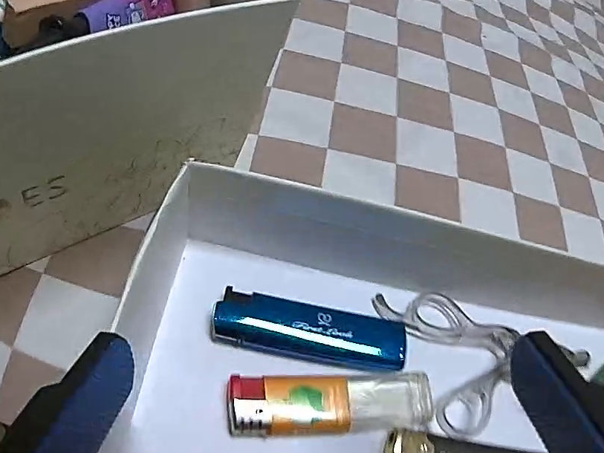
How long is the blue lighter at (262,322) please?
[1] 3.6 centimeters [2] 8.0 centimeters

2

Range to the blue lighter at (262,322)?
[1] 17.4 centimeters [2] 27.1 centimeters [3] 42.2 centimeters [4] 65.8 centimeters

1

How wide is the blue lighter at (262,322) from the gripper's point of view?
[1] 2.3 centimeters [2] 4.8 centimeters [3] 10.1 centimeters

1

